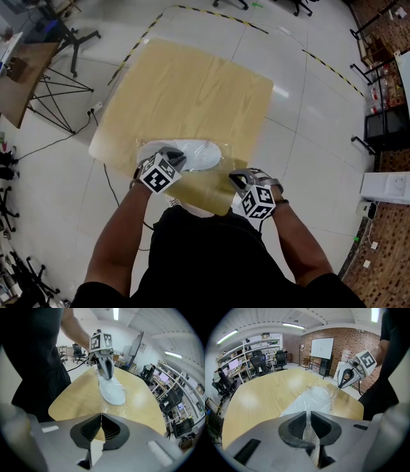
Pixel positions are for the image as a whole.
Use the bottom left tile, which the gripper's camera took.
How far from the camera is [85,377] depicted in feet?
0.777

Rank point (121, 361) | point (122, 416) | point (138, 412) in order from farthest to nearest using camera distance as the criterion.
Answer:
point (121, 361)
point (138, 412)
point (122, 416)

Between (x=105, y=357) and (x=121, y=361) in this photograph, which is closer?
(x=105, y=357)

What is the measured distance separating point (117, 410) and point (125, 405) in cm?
5.1

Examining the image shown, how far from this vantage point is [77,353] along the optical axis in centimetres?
218.6

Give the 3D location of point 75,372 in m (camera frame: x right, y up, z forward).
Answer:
(-0.991, 0.623, 1.644)

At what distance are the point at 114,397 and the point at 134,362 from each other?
323.7 cm

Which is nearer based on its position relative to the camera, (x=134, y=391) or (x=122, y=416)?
(x=122, y=416)

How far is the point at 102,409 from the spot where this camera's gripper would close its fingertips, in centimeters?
4.0

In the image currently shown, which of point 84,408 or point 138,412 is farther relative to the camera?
point 138,412

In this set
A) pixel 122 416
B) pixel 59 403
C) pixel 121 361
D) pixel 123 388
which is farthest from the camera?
pixel 121 361

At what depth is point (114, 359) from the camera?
1.073 metres

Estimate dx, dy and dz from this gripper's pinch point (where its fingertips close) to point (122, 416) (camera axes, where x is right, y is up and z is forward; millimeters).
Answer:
(75, -37, 36)

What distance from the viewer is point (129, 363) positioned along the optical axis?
160.5 centimetres

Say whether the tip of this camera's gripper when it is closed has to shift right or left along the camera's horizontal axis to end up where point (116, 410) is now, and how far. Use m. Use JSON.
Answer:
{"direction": "right", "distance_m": 0.057}

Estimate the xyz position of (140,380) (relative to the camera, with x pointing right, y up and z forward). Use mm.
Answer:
(451, 103, 474)

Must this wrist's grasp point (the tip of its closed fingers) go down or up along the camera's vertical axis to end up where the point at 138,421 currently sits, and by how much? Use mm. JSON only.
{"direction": "down", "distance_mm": 69}

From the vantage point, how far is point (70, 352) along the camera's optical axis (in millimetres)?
2427

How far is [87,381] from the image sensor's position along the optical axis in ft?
0.722

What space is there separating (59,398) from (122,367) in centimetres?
256.3

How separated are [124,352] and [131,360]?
1.022 meters

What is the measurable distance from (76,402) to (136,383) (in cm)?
44.4

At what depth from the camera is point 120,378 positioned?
337 mm

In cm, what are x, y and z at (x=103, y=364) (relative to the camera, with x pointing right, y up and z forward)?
(0.7, 9.6, 17.4)

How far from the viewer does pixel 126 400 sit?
0.650 feet

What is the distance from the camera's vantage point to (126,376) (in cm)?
40.1

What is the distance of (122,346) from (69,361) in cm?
304.9
